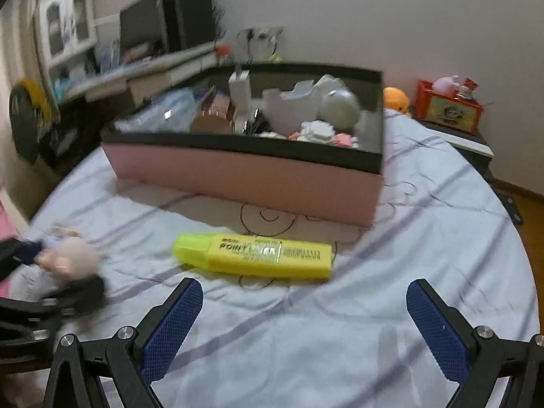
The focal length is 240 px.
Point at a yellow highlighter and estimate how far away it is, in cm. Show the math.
Position in the image: (273, 257)
Opposite edges: (250, 275), (253, 236)
Apparent size = sqrt((253 - 250)^2 + (275 - 236)^2) = 39 px
Real size: about 2.3 cm
Depth = focal length * real size / apparent size = 240 * 2.3 / 39 = 14.2 cm
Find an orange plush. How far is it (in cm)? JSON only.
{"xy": [394, 98], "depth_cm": 89.8}
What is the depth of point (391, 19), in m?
0.844
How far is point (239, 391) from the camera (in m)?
0.091
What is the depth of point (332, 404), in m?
0.086
